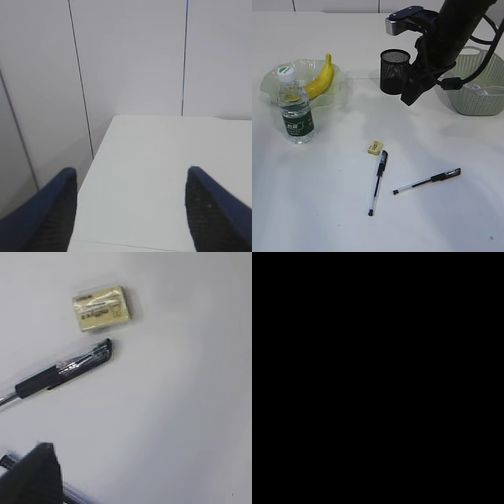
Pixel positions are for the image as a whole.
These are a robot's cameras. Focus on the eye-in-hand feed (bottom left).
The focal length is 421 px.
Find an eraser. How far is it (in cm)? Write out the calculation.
Pixel: (102, 309)
Edge pixels: (77, 315), (127, 301)
Size in pixels = √((127 − 77)² + (315 − 301)²) = 52 px
True size ≈ 3.3 cm
Distance = focal length × true size ÷ size in pixels = 421 × 3.3 ÷ 52 = 26.7 cm
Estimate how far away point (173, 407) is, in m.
0.275
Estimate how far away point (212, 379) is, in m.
0.273
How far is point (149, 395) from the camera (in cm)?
27.6
